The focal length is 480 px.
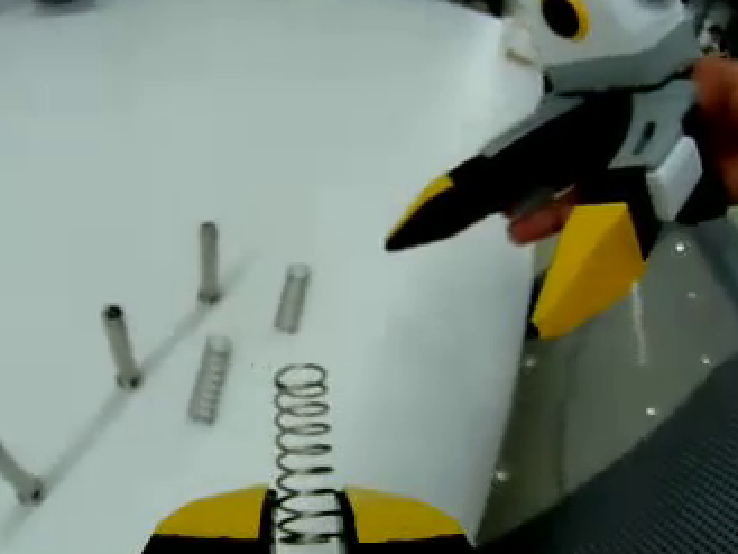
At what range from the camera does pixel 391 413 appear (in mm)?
268

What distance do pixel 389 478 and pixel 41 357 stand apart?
0.213 metres

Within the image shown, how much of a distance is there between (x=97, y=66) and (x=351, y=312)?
55.0cm

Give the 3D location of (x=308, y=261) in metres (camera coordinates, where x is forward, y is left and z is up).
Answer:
(0.347, 0.044, 0.012)

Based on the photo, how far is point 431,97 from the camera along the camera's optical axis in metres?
0.662

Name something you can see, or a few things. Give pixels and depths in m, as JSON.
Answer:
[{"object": "pins", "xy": [117, 346], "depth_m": 0.213}]

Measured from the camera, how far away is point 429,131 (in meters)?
0.567

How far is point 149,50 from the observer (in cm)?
62.4

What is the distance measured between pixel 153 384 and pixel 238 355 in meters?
0.054

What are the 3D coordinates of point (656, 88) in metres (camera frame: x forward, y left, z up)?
(0.170, -0.129, 0.080)

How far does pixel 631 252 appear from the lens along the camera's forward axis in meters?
0.136

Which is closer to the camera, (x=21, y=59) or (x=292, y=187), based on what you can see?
(x=292, y=187)

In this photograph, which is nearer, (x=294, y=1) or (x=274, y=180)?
(x=274, y=180)

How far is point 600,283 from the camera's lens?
0.134m

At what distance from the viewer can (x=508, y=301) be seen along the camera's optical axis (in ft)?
1.186

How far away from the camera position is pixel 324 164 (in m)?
0.451

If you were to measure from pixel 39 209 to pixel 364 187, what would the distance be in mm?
290
